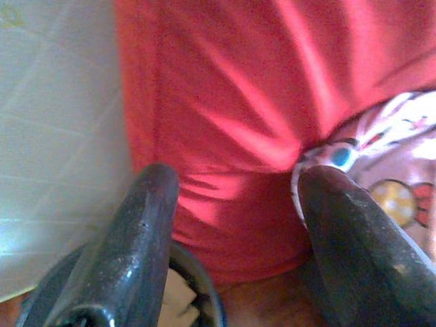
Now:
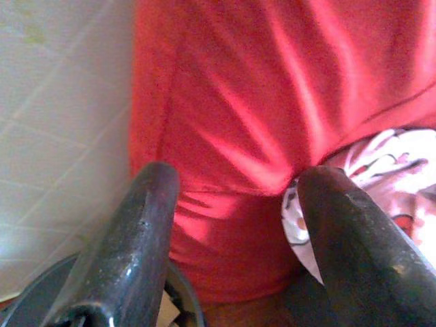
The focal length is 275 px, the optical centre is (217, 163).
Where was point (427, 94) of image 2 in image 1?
out of view
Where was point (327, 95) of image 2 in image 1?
[334, 54]
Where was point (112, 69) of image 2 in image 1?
[100, 50]
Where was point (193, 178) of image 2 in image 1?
[195, 160]
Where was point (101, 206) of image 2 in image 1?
[109, 195]
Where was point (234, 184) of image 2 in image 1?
[239, 163]
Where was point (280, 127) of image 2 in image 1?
[284, 96]
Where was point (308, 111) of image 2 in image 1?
[314, 75]
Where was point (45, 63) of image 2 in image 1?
[28, 49]
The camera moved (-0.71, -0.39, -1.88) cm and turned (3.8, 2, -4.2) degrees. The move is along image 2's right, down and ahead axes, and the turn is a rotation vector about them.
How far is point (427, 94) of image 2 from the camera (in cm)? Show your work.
Same point in image 1: out of view, so can't triangulate
Depth ≈ 29.6 cm
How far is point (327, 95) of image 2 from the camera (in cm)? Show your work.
Same point in image 1: (334, 54)
Lens distortion: small
Corrected for the turn = (334, 54) rotated by (-3.8, -2, 4.2) degrees = (327, 84)
Shift in y = 84 - 95 = -11 px
Pixels from centre = 84 - 163 = -79 px
Depth = (focal length * move down - pixels from centre * move ahead) / shift = (275 * (-0.39) - (-79) * (-1.88)) / (-11) = (-107.25 - 148.52) / (-11) = -255.77 / (-11) = 23.3 cm
